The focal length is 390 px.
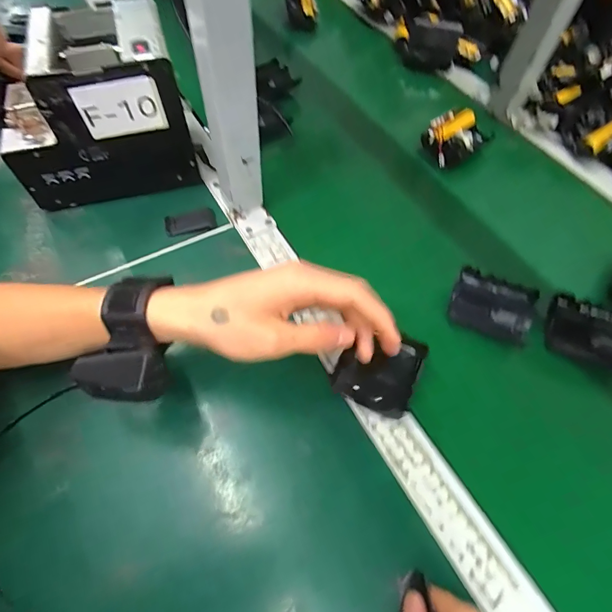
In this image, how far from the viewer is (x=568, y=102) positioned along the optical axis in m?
0.563

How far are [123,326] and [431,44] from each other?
0.647 meters

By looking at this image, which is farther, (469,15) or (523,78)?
(469,15)

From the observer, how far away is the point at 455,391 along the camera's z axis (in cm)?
50.0

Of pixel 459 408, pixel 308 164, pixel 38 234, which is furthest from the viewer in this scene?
pixel 308 164

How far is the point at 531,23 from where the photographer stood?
0.492m

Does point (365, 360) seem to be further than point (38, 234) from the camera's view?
No

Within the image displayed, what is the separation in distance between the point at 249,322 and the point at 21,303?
180 millimetres

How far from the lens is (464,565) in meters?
0.286

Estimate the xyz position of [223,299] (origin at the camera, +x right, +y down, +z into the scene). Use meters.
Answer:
(-0.055, -0.004, 0.256)

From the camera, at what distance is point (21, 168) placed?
0.392 m

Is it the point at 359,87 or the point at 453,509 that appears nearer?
the point at 453,509

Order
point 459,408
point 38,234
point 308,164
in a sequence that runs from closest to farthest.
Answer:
point 38,234 < point 459,408 < point 308,164

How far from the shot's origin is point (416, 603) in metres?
0.262

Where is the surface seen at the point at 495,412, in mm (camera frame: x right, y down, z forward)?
(237, 133, 483)

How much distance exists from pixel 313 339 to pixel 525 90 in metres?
0.539

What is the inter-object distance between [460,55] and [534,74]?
0.141 metres

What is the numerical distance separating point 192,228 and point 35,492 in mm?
279

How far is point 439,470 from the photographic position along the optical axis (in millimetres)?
323

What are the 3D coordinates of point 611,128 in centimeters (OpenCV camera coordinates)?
(40.2, -23.3, 50.9)

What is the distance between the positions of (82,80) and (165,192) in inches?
5.43

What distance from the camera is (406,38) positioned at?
66.9cm

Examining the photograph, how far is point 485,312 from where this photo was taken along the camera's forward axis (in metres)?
0.400
